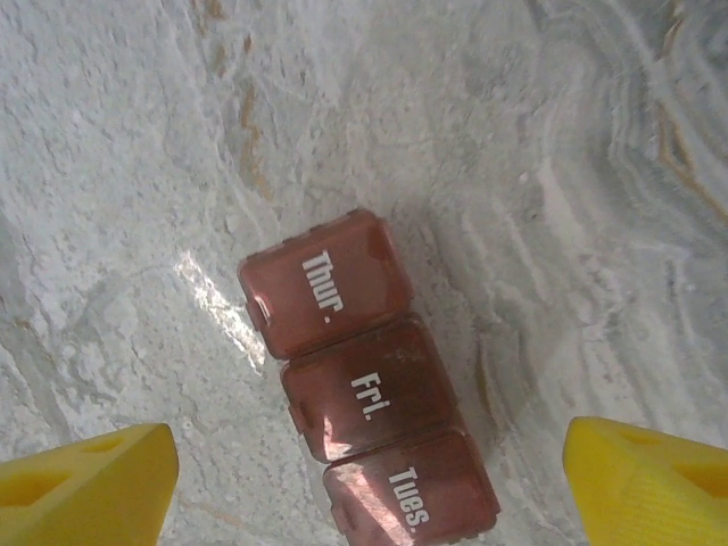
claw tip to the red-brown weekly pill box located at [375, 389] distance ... 1.8cm
